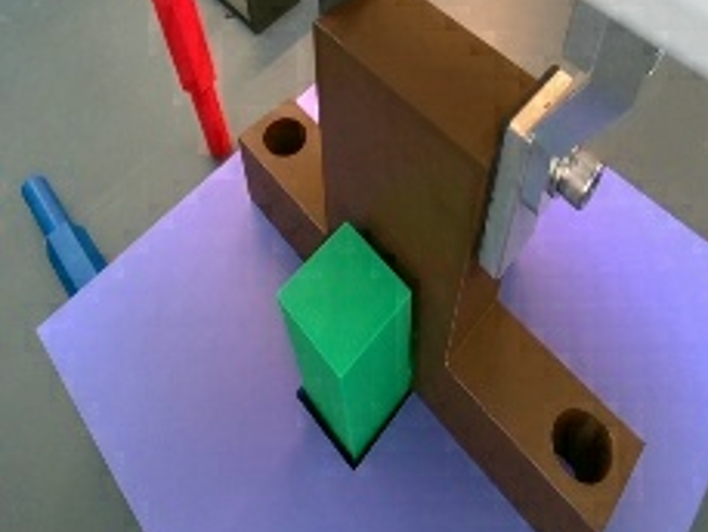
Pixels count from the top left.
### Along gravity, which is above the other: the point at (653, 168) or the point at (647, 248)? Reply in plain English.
It's the point at (647, 248).

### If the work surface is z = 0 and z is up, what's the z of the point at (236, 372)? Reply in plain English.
Its height is 0.053 m.

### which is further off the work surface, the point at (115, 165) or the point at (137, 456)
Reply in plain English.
It's the point at (137, 456).

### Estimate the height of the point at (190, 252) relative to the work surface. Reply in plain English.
Its height is 0.054 m.

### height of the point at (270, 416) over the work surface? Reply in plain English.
Its height is 0.053 m.

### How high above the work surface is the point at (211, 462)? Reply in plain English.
Its height is 0.054 m.

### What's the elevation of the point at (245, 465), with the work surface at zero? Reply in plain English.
It's 0.053 m up.

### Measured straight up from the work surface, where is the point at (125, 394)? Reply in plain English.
It's 0.054 m up.

